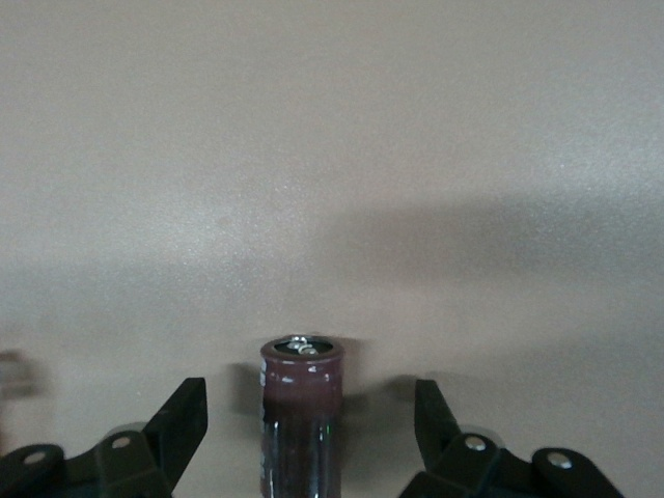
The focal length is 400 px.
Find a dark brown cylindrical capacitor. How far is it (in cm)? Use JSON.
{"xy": [301, 372], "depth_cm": 13.2}
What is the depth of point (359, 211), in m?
0.155
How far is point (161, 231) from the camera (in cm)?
16.6
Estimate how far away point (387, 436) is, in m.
0.158
